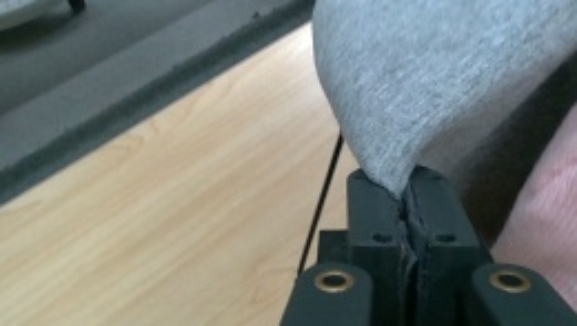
Can the camera see the grey fabric right now? Answer yes or no.

yes

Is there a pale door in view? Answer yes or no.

no

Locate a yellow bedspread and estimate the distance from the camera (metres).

I can't spot any yellow bedspread.

